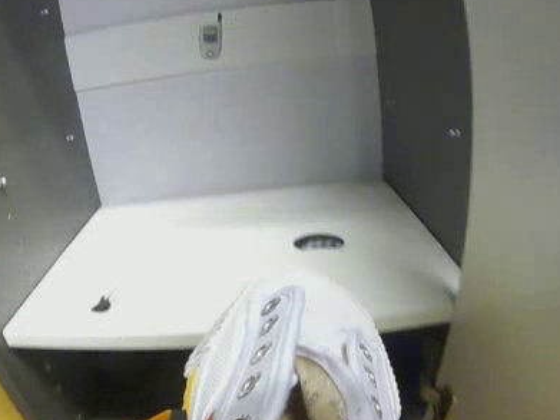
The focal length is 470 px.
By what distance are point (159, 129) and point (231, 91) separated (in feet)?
0.315

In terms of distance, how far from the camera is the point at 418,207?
422 millimetres

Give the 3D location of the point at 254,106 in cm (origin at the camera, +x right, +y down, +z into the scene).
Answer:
(-2.6, -13.1, 51.0)

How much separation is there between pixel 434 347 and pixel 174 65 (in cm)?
41.0

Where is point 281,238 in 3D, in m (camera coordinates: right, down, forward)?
(0.002, 0.029, 0.415)

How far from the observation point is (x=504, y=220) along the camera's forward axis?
0.237m

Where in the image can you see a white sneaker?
[277,369]

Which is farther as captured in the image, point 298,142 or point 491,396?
point 298,142

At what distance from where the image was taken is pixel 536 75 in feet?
0.608

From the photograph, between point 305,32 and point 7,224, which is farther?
point 305,32

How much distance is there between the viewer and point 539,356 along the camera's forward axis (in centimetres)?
20.2

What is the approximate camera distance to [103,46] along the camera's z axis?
1.525 feet

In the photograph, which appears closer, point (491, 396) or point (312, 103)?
point (491, 396)

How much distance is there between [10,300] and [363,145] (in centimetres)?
41.1

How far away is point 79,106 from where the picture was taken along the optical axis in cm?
49.1

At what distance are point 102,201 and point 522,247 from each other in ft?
1.547

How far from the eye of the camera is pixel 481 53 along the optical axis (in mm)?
229

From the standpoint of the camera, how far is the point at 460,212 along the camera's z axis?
1.064 ft
